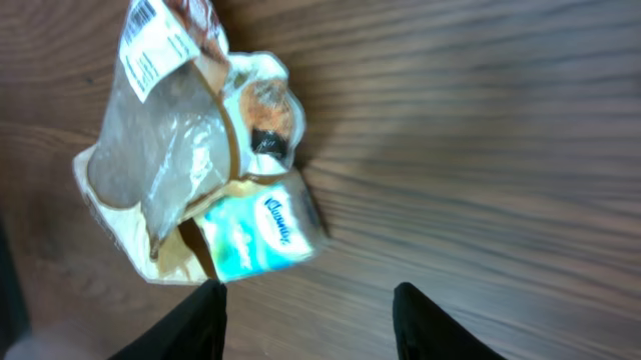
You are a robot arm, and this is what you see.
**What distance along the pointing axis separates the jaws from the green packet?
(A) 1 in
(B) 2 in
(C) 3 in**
(C) 3 in

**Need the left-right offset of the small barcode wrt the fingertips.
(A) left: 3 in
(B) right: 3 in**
(A) left: 3 in

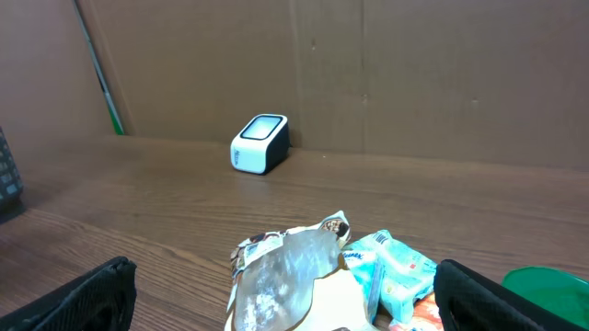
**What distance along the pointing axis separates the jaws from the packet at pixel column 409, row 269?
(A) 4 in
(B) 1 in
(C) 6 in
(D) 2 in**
(C) 6 in

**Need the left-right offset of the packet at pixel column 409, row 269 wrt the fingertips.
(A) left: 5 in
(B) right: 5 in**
(B) right: 5 in

